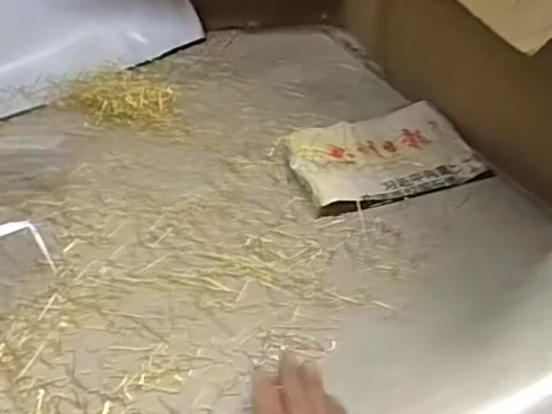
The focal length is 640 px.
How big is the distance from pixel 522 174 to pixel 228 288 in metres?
0.332

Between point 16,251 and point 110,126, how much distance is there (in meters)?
0.207

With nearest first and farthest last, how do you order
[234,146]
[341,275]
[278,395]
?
[278,395]
[341,275]
[234,146]

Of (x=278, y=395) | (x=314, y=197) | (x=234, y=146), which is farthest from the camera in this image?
(x=234, y=146)

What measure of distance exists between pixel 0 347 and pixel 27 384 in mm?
45

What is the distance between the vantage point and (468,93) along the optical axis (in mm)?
728

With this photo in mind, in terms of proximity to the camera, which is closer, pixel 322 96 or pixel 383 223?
pixel 383 223

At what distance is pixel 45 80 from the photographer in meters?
0.815

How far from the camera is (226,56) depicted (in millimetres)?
894

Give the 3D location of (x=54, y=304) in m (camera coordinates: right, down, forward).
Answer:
(-0.183, 0.081, 0.544)

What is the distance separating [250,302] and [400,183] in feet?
0.731

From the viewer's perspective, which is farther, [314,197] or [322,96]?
[322,96]

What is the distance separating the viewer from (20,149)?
701 mm

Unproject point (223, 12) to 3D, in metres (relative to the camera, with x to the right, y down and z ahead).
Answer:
(-0.080, -0.293, 0.979)

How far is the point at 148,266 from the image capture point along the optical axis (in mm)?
581

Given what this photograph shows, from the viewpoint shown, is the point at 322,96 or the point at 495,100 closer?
the point at 495,100

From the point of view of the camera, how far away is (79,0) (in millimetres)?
857

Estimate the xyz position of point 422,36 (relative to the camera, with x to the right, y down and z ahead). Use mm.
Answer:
(181, -211, 788)

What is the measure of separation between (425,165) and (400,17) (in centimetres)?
22.7

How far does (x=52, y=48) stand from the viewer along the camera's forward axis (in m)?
0.843

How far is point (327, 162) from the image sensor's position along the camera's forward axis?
2.269 ft

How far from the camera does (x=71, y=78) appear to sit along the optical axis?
0.812 m

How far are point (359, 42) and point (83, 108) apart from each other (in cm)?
39.5
